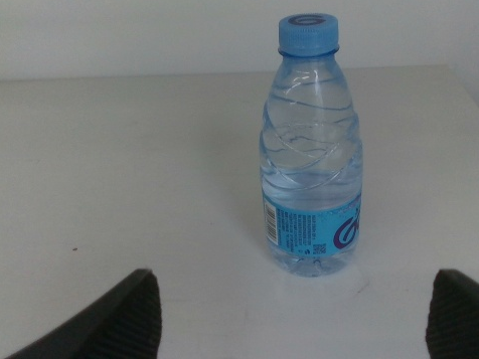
How far above or below the gripper's pointing line does the bottle sit in the in-hand camera? A rough figure will do. -> Roughly 4 mm up.
How much approach distance remains between the fingertips and the bottle? A rough figure will do. -> Approx. 141 mm.
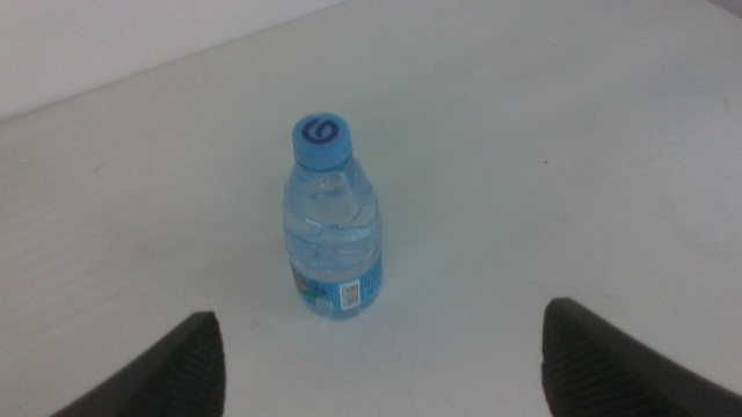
How far above or below the gripper's pointing line does the blue cap sit in the in-hand camera? A rough figure will do. -> Roughly 9 mm up.
How much approach distance remains between the fingertips and the blue cap? A rough figure will do. -> Approx. 174 mm.
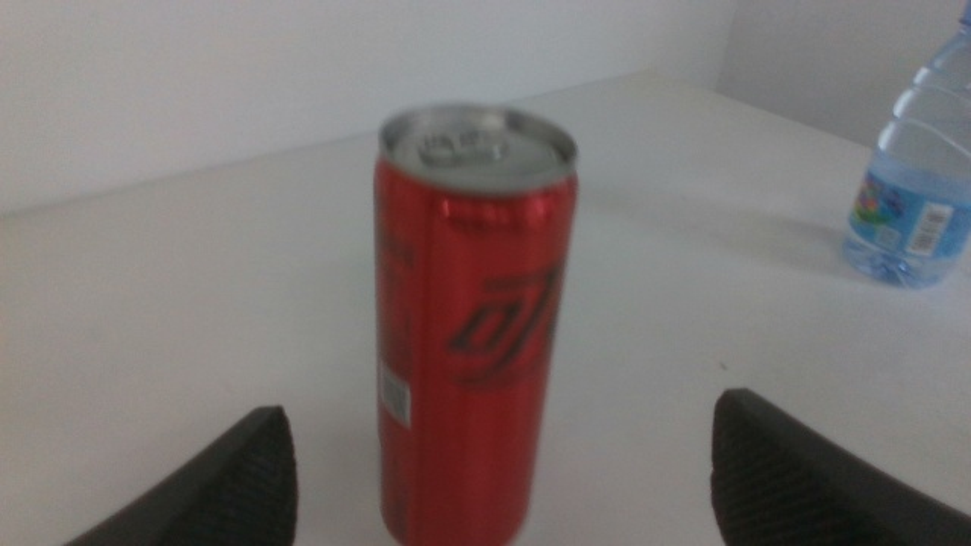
How much approach distance remains between the fingertips and the bottle? A rough figure will do. -> Approx. 263 mm.
